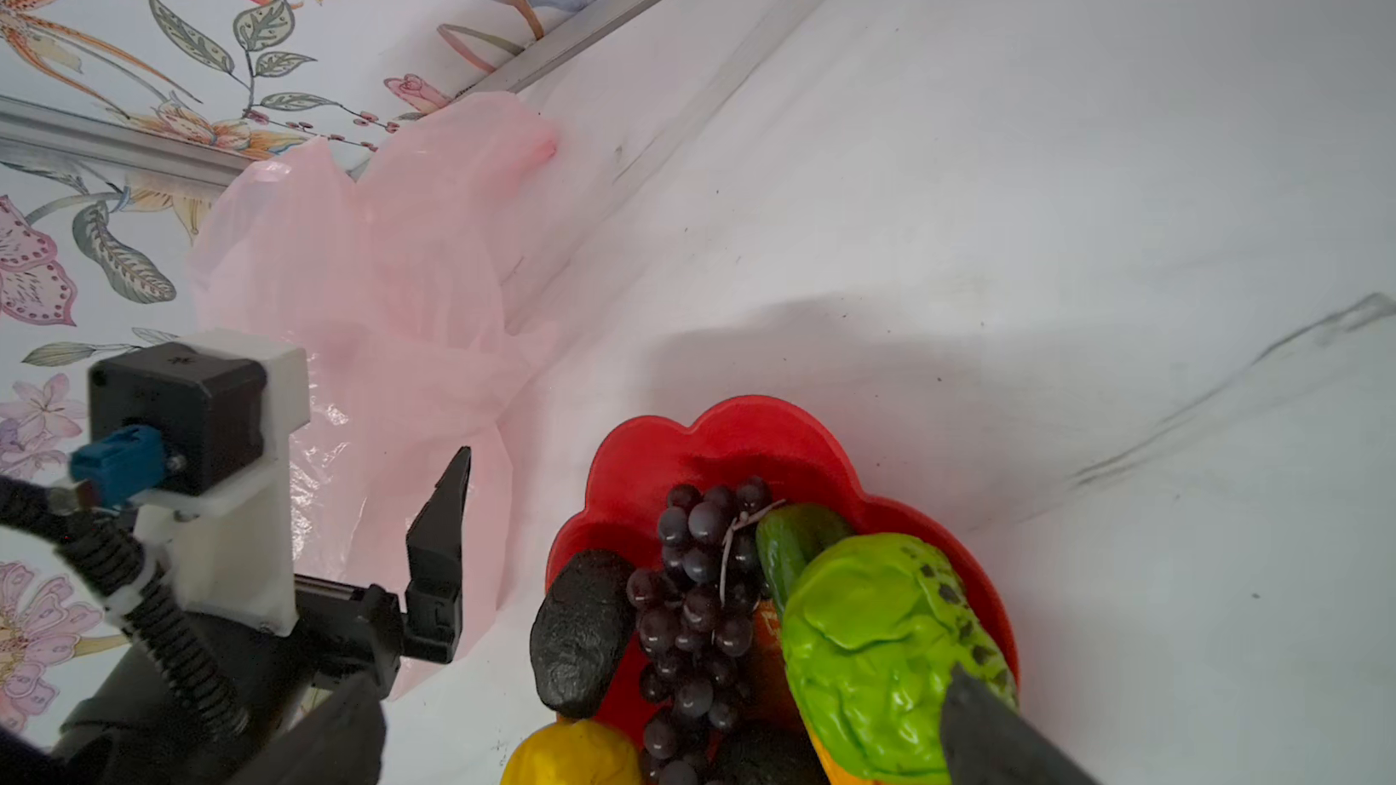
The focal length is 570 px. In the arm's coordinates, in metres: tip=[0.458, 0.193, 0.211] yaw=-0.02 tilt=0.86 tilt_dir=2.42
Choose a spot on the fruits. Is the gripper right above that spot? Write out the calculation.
Fruits: at (702, 606)
Spot straight below the gripper: (887, 567)
Offset right in the image: about -0.093 m
Offset up in the image: about -0.037 m
Image right, in the arm's axes = (cos(yaw), sin(yaw)) = (cos(-0.02), sin(-0.02)) = (1.000, -0.020)
Image up, in the arm's axes = (-sin(yaw), cos(yaw)) = (0.020, 1.000)
Move = offset right * image right + offset up * image up = -0.093 * (1.000, -0.020) + (-0.037) * (0.020, 1.000) = (-0.094, -0.035) m
Target = tip + move = (0.458, 0.193) + (-0.094, -0.035) = (0.364, 0.158) m
Length of the move = sqrt((-0.094)^2 + (-0.035)^2) = 0.100 m
Lined up (within 0.02 m)? 0.100 >= 0.02, so no
